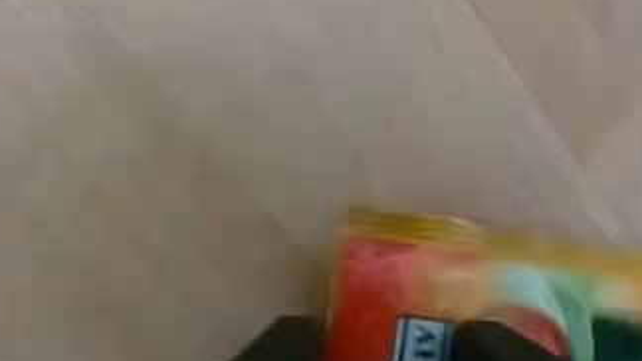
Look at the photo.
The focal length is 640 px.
Estimate how far from the lens pixel (629, 131) is.
approximately 10.1 centimeters
How long would a straight line from pixel (58, 127) to pixel (389, 2) be?
approximately 4.7 centimeters
Need depth of pixel (58, 127) from the camera.
approximately 8.4 centimeters
Has pixel (585, 300) got more than 5 centimeters of space between it and the camera?
yep
